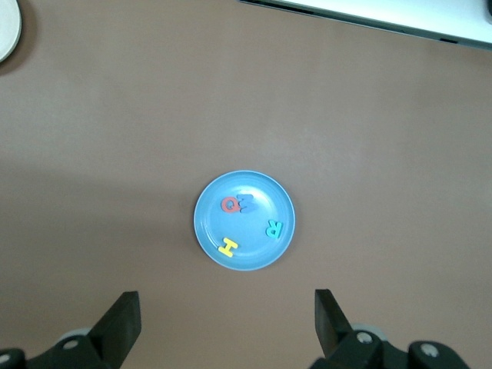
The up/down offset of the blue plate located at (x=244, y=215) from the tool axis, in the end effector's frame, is 2 inches down.
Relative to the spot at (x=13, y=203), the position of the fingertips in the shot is lower.
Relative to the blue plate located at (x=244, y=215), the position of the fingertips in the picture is lower.
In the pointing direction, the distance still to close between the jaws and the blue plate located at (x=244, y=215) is 17 inches.
